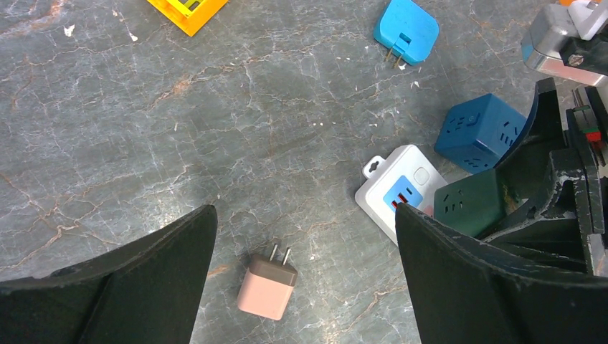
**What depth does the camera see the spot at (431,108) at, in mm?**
350 mm.

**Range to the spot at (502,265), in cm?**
7.7 cm.

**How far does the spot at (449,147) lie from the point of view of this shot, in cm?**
32.2 cm.

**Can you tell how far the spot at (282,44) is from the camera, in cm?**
30.5 cm.

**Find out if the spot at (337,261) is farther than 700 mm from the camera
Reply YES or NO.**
NO.

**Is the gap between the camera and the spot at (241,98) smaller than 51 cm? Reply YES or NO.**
YES.

